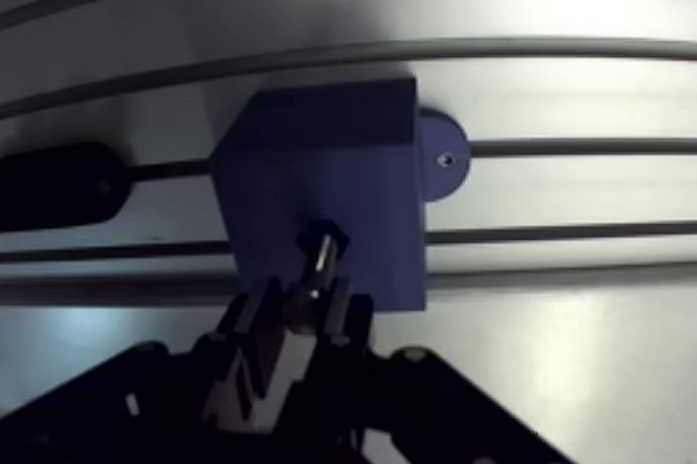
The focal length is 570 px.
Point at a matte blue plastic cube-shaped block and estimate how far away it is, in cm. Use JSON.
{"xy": [314, 161], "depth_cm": 19.2}
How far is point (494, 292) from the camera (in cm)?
30.4
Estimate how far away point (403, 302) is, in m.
0.226
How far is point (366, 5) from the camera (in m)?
0.225
